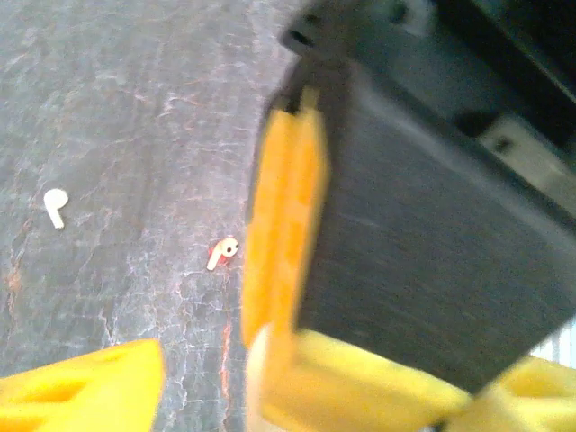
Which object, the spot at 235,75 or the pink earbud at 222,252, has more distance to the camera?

the spot at 235,75

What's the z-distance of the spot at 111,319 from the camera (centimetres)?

27.2 cm

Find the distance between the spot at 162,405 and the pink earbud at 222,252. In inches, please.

4.8 in

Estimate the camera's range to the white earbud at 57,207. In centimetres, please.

29.5 cm

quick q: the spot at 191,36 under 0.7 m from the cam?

yep

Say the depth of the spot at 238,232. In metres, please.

0.317 m

